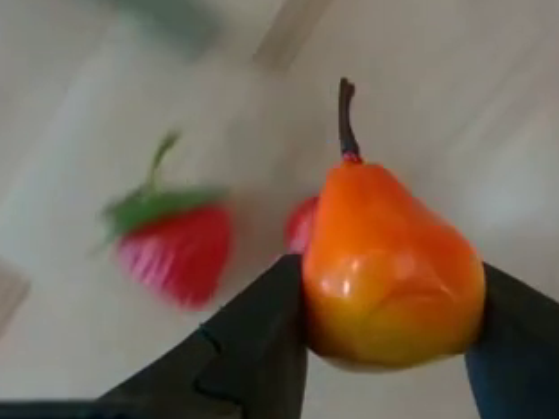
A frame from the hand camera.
what depth is the small orange pear at (391, 278) at

~3.3 inches

Range to the surface at (83, 267)?

~7.4 inches

How far away does the surface at (31, 255) sit from the point where this was shot?

~7.5 inches

Tell me the distance from the camera to the surface at (189, 328).

~7.2 inches

What's the 3D distance the small orange pear at (391, 278) to the surface at (477, 398)?

~1.1 inches

Assess if the surface at (375, 90) is at a larger distance from the camera than the surface at (430, 294).

Yes

What depth does the camera see the surface at (228, 287) at?

~7.1 inches

Depth estimate for the surface at (477, 398), please.

~3.7 inches

